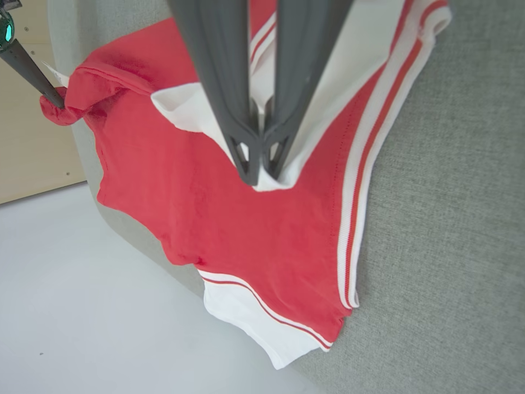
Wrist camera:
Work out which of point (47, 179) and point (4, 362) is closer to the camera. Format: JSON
{"answer": "point (4, 362)"}

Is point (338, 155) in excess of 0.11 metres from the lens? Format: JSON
{"answer": true}

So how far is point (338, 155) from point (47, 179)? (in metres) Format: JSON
{"answer_m": 1.43}

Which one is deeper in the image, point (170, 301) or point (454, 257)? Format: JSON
{"answer": "point (170, 301)"}

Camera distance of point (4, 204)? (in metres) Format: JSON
{"answer_m": 1.04}

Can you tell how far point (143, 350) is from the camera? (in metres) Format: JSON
{"answer_m": 0.45}

